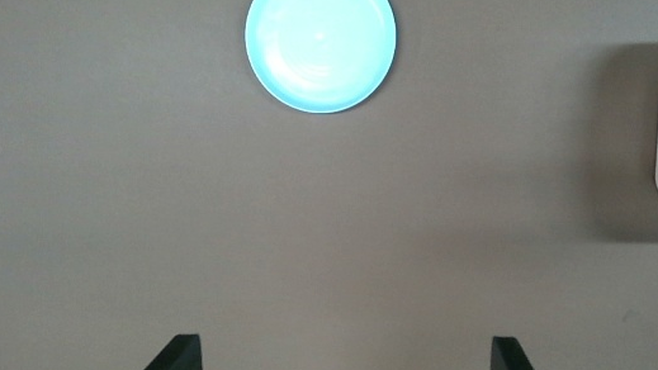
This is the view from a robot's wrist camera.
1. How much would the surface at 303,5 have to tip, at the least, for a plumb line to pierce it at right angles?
~1 deg
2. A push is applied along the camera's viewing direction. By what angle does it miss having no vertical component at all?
~79 deg
